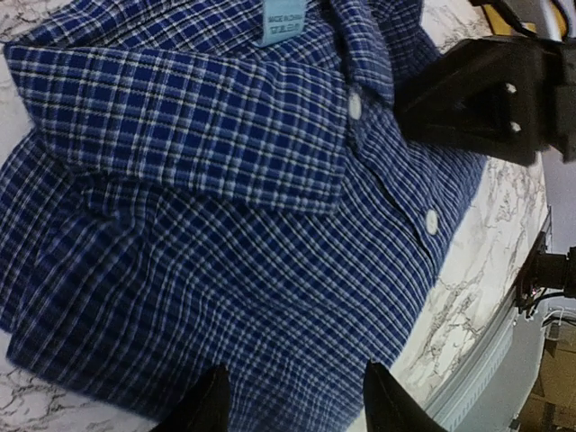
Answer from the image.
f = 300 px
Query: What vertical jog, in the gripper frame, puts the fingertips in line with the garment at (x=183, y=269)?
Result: It's 2.9 cm up.
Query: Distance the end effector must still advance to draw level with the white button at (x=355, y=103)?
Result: 6.8 cm ahead.
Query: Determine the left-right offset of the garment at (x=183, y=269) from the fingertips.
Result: For the garment at (x=183, y=269): 4.0 cm left.
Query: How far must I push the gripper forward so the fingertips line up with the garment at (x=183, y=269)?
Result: 2.3 cm from the fingertips.
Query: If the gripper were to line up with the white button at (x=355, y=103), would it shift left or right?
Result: Hmm, right.
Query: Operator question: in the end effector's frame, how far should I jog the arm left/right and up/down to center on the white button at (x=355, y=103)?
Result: It's 2.5 cm right and 8.3 cm up.
